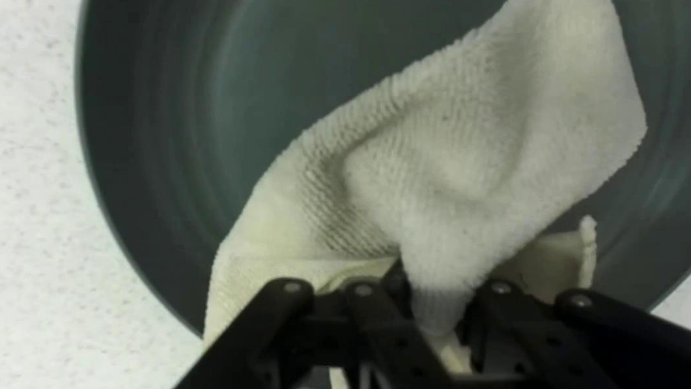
the spot at (585, 248) distance from viewpoint (cm) ... 13.6
the spot at (426, 182) distance from the spot at (118, 309) (cm) ... 17.6
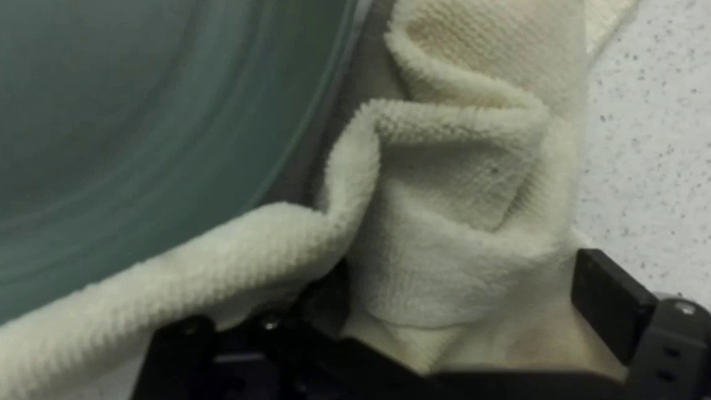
the white towel at (458, 224) distance from viewpoint (cm) ... 12.8
the spot at (377, 38) distance from the white towel at (458, 224) (cm) ... 5.7
